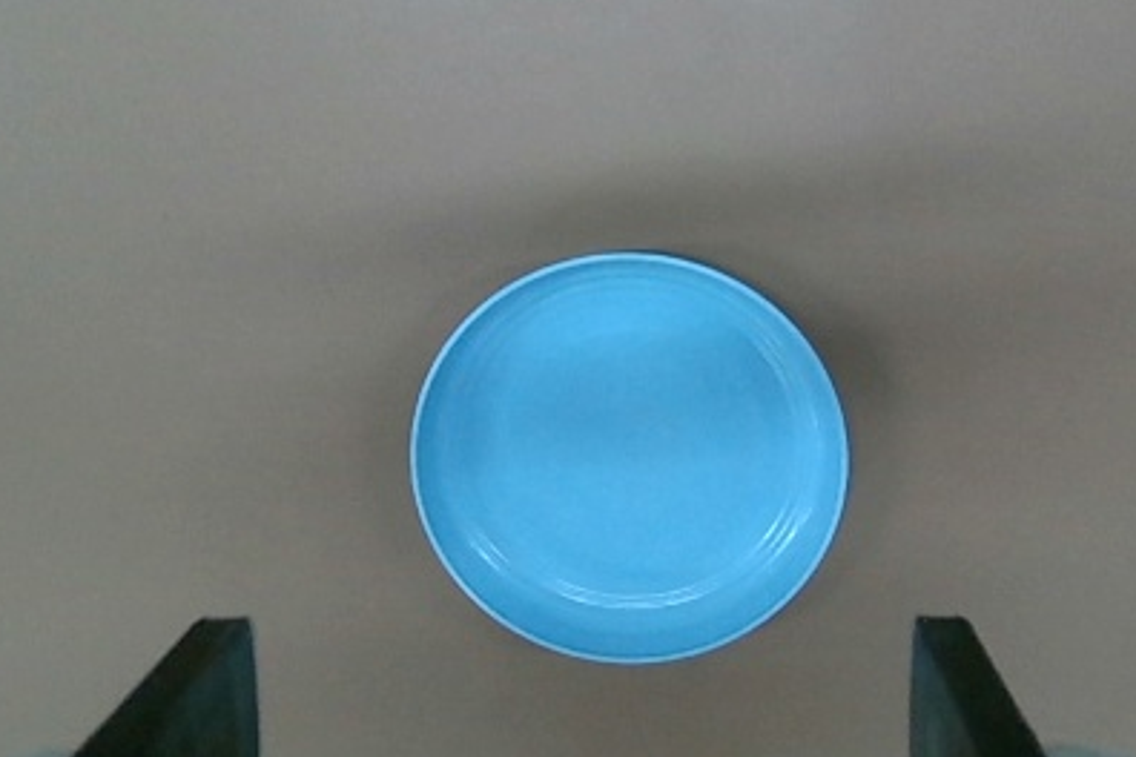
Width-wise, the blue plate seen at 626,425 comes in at 20 cm.
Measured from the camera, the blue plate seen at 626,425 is 52 cm away.
